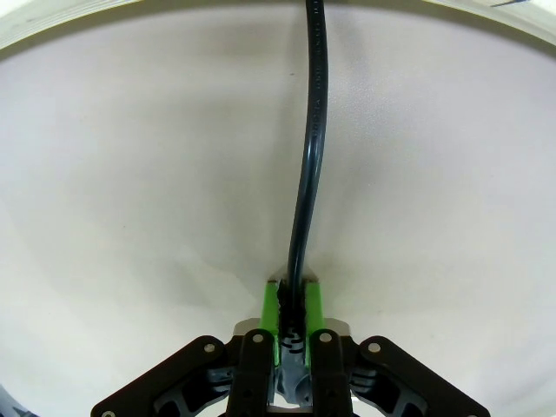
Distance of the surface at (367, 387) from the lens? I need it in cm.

9.2

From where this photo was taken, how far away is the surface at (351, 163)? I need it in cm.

12.7

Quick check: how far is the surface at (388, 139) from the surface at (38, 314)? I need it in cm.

25.5

